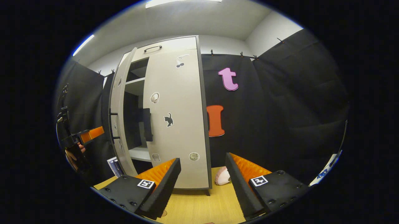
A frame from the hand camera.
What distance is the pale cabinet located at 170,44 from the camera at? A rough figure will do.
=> Around 17in.
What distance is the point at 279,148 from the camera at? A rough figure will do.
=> Around 28in.
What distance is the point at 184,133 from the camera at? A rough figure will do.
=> Around 15in.
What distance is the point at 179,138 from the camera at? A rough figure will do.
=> Around 15in.
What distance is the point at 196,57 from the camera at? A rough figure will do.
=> Around 16in.
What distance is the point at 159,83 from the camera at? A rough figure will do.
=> Around 16in.
